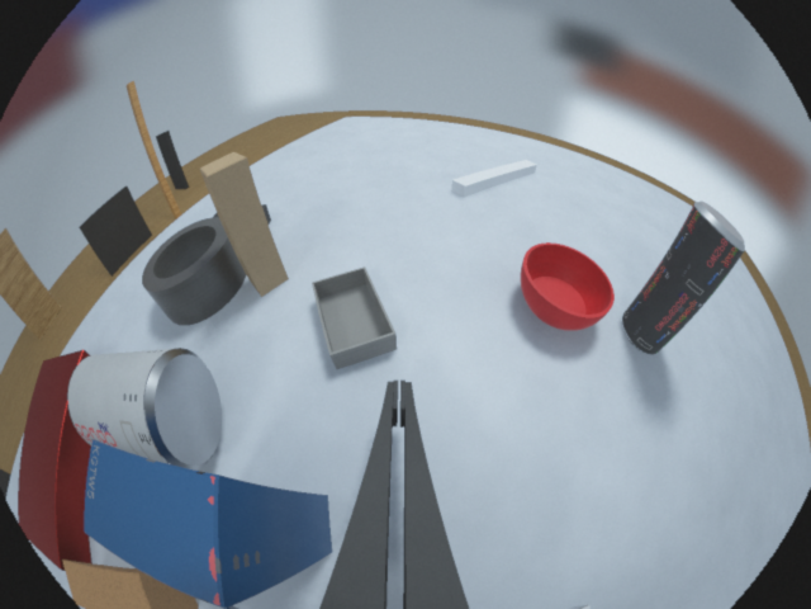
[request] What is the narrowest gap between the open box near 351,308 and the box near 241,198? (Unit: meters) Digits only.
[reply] 0.041
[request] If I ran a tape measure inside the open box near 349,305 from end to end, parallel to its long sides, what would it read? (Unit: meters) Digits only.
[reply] 0.066
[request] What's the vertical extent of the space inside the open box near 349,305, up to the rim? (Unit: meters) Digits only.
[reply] 0.019
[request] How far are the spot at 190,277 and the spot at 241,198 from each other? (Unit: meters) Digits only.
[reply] 0.080
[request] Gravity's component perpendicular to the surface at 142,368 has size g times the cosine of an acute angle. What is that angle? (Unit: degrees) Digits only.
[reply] 13
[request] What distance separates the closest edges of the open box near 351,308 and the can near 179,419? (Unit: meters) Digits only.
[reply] 0.084
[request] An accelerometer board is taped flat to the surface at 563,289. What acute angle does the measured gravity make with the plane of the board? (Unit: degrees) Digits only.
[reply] 89
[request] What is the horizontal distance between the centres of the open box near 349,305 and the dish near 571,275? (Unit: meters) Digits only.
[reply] 0.173
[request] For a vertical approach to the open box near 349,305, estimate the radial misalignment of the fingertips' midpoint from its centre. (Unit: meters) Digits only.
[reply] 0.077
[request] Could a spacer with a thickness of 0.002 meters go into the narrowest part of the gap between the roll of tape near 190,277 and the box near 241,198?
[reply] yes
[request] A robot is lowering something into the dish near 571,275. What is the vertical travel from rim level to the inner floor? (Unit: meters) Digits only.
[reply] 0.030
